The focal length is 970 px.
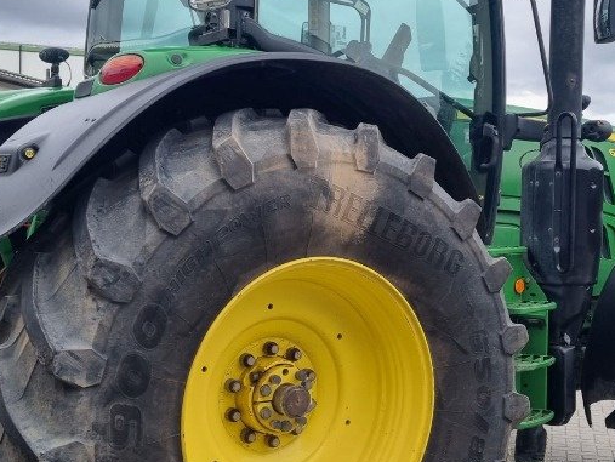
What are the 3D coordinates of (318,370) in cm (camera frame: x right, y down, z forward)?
(3, 43, 302)

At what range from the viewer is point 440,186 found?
3.36 metres

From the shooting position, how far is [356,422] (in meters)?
3.05

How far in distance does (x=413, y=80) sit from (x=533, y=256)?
0.90 metres

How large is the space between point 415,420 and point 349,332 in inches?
13.2

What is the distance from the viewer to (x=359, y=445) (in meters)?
3.05

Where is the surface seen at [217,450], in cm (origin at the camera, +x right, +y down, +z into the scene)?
(-25, 61, 272)

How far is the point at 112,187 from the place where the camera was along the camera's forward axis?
2566 mm

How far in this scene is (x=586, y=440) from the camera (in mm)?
6066

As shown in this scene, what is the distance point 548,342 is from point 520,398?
36.9 inches

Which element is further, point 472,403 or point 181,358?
point 472,403

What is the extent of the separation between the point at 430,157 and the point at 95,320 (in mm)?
1240

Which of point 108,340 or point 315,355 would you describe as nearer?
point 108,340

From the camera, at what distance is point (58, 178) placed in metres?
2.39

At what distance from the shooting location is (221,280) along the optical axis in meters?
2.52

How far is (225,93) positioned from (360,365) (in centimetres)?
95

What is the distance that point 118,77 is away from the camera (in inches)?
114

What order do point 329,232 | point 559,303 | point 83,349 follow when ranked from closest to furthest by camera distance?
point 83,349, point 329,232, point 559,303

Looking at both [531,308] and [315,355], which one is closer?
[315,355]

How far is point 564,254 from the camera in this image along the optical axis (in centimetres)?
399

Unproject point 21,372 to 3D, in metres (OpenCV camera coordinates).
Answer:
(-0.69, 0.34, 2.36)

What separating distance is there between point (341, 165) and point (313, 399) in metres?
0.73

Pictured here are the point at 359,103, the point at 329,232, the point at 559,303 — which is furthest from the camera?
the point at 559,303
